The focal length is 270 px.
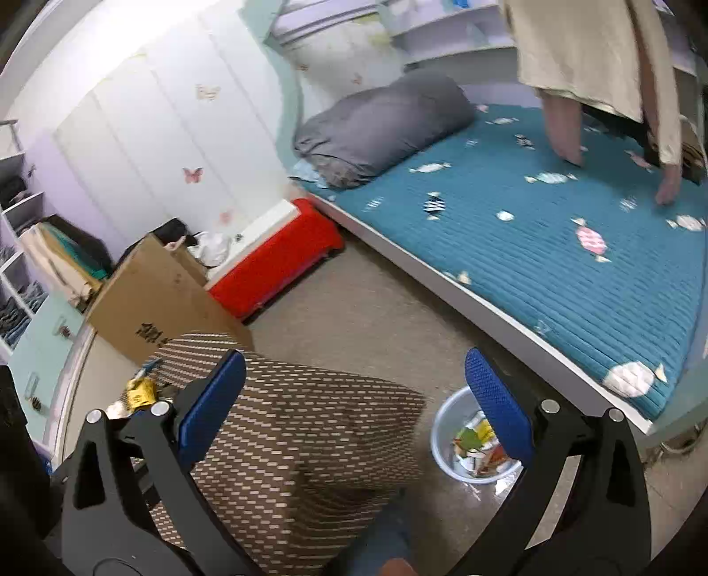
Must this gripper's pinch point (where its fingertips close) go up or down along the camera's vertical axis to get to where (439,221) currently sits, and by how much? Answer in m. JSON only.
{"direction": "up", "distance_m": 0.190}

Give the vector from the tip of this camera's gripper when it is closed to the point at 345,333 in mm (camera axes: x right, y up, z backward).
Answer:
(-47, -239, -1090)

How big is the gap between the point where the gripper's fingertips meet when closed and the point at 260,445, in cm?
17.9

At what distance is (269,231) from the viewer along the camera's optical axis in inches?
56.84

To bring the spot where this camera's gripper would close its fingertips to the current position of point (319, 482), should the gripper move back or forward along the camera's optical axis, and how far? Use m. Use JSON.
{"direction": "forward", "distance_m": 0.074}

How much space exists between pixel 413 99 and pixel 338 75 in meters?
0.712

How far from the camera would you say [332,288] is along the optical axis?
1482mm

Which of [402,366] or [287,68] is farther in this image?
[287,68]

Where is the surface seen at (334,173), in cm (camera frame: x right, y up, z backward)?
(-9.1, 43.3, -112.9)

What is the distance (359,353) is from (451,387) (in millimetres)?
419

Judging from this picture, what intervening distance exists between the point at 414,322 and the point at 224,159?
1.401m

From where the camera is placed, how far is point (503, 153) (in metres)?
0.880

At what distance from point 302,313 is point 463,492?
1.160 m

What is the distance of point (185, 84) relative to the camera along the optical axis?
1.070m

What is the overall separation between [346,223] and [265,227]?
1.719 ft

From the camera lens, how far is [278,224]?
1.451m

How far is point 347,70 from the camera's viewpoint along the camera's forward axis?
4.778 feet

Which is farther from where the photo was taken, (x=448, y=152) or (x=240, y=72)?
(x=240, y=72)

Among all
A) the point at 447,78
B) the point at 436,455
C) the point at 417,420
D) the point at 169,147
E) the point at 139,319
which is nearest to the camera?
the point at 417,420

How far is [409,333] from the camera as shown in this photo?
107.1cm

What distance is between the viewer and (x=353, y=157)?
1.096m

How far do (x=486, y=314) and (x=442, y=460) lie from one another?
34.8 cm

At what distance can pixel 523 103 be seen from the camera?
1105mm

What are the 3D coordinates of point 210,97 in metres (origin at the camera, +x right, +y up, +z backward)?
(-0.852, 1.029, -1.191)

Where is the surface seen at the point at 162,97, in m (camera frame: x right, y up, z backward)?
(-1.130, 1.026, -1.038)

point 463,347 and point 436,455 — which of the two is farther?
point 463,347

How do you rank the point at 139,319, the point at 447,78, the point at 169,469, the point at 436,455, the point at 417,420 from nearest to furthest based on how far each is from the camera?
the point at 169,469, the point at 417,420, the point at 436,455, the point at 139,319, the point at 447,78
